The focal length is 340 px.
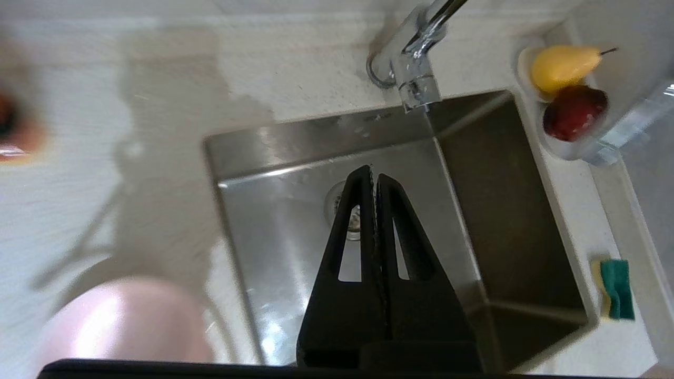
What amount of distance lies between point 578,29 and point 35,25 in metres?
0.747

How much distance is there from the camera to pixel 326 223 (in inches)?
25.65

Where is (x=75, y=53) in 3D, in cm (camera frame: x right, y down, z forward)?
(-25.8, -13.7, 33.0)

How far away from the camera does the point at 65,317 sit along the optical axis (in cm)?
25.9

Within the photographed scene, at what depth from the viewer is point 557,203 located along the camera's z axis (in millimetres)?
565

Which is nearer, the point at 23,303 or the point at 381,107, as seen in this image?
the point at 23,303

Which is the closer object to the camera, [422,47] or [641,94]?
[422,47]

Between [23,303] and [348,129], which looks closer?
[23,303]

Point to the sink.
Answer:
(295, 153)

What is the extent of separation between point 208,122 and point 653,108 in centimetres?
63.7

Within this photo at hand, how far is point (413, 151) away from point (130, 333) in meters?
0.600

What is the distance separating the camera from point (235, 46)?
39.4cm

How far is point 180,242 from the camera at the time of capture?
1.122 ft

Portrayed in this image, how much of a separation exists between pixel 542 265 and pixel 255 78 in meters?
0.567

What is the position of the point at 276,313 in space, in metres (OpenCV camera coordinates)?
(-0.107, 0.209, 0.595)

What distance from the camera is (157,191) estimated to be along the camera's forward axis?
13.56 inches

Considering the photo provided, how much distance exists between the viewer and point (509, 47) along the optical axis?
57.8cm

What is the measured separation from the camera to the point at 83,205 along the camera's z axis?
0.317 meters
